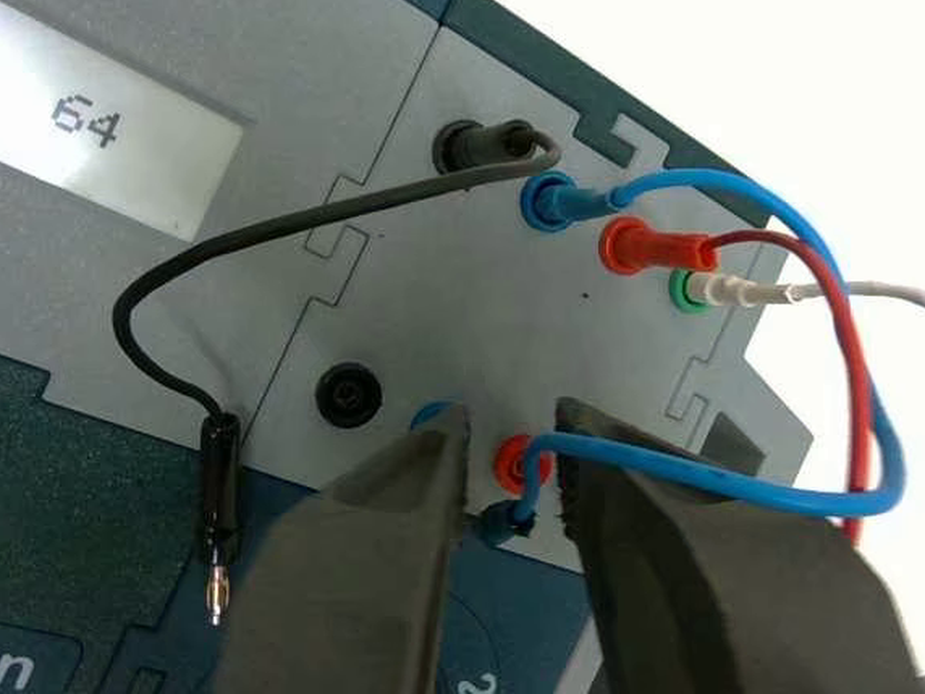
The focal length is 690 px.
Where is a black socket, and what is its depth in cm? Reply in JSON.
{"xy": [348, 395], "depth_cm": 14.6}
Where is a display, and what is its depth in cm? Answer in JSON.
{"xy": [20, 94], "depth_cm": 11.9}
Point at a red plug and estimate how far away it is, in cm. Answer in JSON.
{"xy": [634, 248], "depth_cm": 15.7}
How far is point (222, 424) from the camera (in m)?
0.13
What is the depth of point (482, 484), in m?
0.16
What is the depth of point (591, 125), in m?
0.16
